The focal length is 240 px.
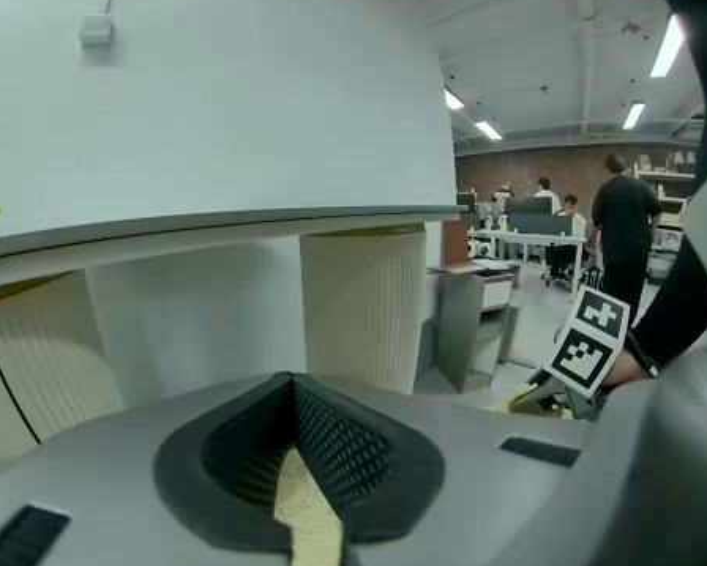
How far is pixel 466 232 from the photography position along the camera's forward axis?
167.8 centimetres

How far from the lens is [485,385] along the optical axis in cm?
144.4

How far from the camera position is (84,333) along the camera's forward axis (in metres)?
0.171

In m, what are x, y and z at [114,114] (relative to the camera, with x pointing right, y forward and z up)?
(-0.563, 0.307, 0.414)

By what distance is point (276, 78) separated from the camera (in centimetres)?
59.0

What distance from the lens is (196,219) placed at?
129 mm

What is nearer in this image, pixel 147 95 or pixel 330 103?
pixel 147 95

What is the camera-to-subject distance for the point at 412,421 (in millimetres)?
77

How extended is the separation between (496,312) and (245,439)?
1.543 m

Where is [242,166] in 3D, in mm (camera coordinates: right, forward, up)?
(-314, 592, 343)

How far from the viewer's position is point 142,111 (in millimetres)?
356

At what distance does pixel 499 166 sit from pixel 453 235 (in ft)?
14.843

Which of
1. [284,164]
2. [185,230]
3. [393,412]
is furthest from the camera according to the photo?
[284,164]

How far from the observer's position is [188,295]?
0.562m

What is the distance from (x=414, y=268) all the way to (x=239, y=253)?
1.610 ft

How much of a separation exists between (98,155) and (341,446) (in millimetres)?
729

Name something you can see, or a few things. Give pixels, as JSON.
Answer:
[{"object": "white table", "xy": [35, 253]}]
